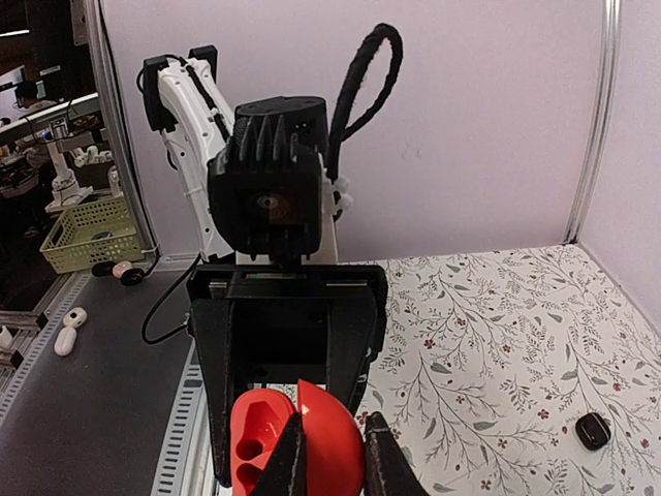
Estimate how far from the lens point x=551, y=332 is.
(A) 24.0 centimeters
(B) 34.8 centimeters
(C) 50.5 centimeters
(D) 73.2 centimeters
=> C
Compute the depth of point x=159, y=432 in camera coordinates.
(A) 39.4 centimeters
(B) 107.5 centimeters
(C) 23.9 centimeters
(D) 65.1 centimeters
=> A
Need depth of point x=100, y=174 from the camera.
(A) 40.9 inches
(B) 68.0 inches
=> A
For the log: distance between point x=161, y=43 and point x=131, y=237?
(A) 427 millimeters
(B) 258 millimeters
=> A
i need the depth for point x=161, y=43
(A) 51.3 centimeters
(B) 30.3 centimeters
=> A
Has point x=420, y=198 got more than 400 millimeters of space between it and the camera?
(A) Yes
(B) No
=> A
